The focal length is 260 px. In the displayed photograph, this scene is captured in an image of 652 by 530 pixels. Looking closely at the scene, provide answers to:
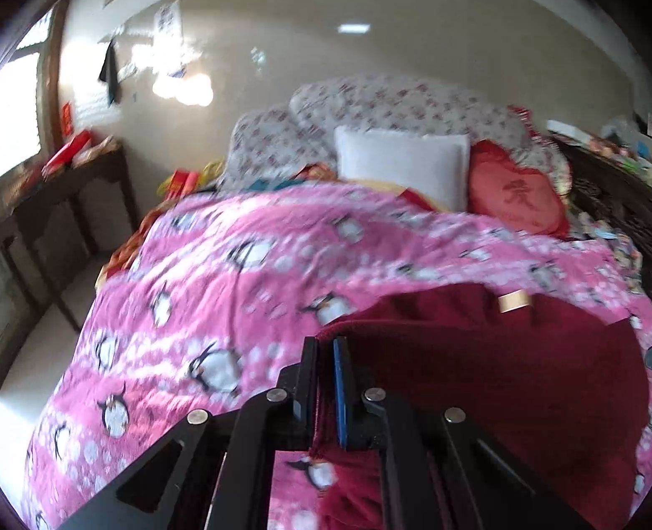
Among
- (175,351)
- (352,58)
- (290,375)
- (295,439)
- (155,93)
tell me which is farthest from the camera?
(155,93)

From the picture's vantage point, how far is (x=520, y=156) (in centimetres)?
67.4

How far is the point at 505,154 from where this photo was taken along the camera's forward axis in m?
0.670

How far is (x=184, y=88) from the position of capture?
3.058 feet

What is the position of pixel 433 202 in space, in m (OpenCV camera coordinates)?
(0.272, -0.160, 0.600)

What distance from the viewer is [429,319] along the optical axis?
0.200 meters

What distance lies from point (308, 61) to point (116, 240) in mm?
1785

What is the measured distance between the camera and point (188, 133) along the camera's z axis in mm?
1075

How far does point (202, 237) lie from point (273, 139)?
23.25 inches

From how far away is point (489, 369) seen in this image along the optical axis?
0.127 metres

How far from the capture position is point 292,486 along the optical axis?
137 millimetres

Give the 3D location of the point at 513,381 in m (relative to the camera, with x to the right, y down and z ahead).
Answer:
(0.122, 0.074, 0.121)

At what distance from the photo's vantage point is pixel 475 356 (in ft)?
0.436

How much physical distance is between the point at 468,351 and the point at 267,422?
0.130 meters

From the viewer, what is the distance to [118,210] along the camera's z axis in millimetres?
1325

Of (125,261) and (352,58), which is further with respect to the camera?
(352,58)

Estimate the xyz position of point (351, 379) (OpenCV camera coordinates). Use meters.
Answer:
(0.008, 0.037, 0.077)

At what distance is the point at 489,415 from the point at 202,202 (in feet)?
1.783

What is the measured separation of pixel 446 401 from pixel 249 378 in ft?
0.505

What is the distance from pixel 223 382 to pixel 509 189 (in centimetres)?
84.8

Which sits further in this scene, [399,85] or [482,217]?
[399,85]

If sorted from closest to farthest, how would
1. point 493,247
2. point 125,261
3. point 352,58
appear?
point 493,247
point 125,261
point 352,58
